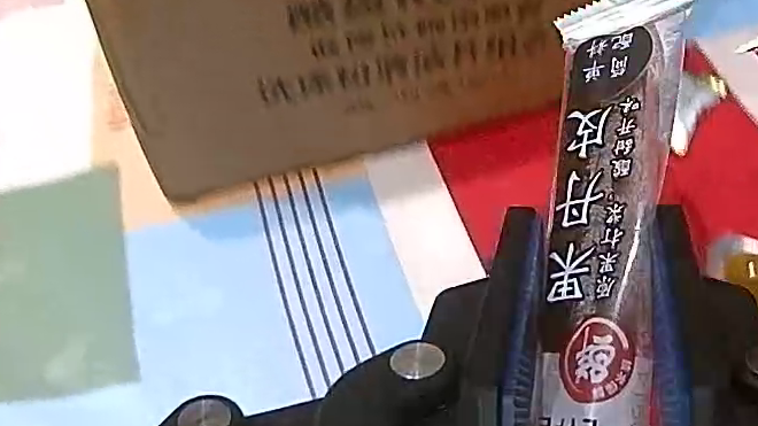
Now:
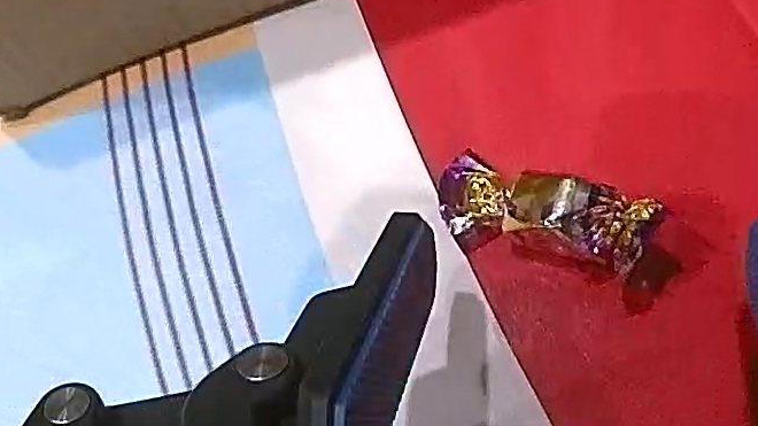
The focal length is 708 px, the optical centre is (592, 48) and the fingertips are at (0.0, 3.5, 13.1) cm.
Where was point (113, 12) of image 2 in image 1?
[276, 144]
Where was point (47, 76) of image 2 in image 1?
[218, 176]
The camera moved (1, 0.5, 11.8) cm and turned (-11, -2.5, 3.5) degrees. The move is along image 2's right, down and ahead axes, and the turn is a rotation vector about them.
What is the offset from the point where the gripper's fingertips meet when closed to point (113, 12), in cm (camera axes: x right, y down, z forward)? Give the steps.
Match in image 1: (276, 144)
Lens distortion: too large to triangulate
Depth ≈ 14.9 cm
Right of the camera ≈ -12.1 cm
Down from the camera ≈ -0.9 cm
Offset = (right, down, depth) - fingertips = (-12.1, -0.9, 14.9) - (0.0, 3.5, 13.1) = (-12.1, -4.4, 1.8) cm
Between the fingers? no
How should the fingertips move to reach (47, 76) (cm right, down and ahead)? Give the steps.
Match in image 1: (218, 176)
Lens distortion: too large to triangulate
Depth ≈ 15.0 cm
Right of the camera ≈ -14.8 cm
Down from the camera ≈ 0.8 cm
Offset = (right, down, depth) - fingertips = (-14.8, 0.8, 15.0) - (0.0, 3.5, 13.1) = (-14.8, -2.7, 1.9) cm
Between the fingers? no
